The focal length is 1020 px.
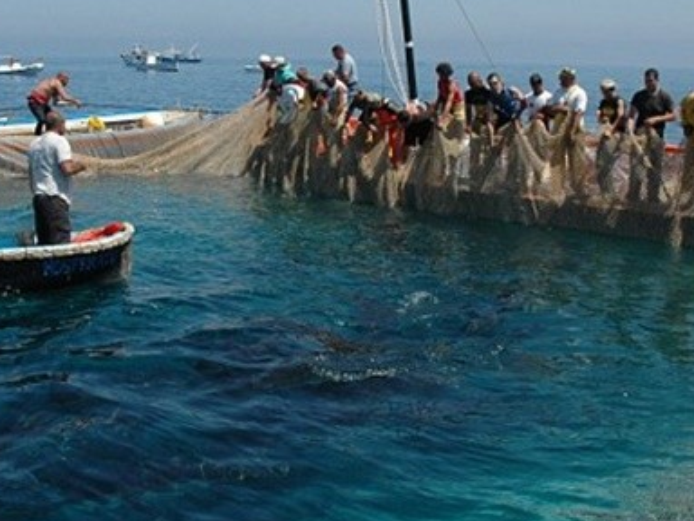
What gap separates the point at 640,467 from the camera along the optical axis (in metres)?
8.71

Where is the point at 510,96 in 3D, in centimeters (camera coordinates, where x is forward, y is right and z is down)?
(2027, 318, -320)

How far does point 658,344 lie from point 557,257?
4.69m

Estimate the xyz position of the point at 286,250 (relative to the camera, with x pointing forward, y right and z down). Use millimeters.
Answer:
(17166, -1021, -168)

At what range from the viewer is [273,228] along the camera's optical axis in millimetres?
19053

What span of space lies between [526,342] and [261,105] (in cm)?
1284

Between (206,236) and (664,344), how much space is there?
8.65 meters

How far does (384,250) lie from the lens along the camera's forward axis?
17.2 metres

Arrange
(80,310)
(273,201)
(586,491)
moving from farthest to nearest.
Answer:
(273,201), (80,310), (586,491)

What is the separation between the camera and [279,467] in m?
8.32

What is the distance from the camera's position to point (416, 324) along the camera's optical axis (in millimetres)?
12814

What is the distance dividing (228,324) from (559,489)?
5269 mm

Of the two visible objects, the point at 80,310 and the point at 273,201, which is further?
the point at 273,201

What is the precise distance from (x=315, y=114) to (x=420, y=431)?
45.4 ft

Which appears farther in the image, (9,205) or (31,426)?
(9,205)

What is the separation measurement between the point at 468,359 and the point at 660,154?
7835 mm

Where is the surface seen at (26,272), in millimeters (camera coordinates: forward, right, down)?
(12606, -4035, 151)

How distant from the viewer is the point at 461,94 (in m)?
20.9

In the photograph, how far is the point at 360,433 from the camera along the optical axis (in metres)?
9.16

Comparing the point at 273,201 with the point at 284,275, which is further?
the point at 273,201

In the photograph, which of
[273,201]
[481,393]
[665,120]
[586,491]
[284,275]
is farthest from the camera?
[273,201]

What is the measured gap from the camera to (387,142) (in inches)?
833

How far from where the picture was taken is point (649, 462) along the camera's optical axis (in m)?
8.84
